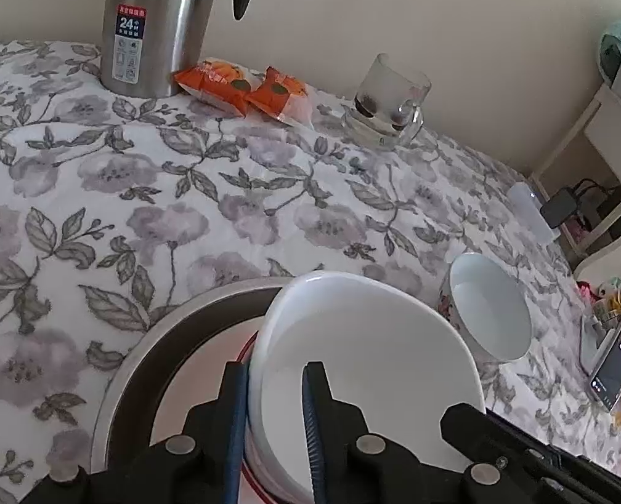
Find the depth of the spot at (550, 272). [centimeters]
51.2cm
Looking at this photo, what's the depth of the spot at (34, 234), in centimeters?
24.5cm
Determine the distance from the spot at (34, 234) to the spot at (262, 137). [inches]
9.9in
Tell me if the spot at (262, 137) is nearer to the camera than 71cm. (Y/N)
Y
